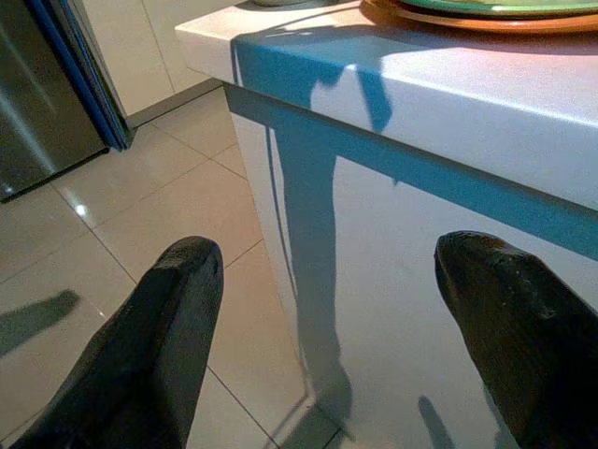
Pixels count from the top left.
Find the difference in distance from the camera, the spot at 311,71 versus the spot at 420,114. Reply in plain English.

4.3cm farther.

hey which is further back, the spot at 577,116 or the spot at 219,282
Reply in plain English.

That would be the spot at 577,116.

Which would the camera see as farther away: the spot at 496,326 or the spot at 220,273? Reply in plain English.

The spot at 220,273 is the farther one.

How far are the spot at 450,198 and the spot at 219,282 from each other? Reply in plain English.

Estimated: 16.4cm.

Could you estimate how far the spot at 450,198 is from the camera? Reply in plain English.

That's 21.8cm.

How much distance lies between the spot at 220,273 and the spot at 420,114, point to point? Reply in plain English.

13.9cm

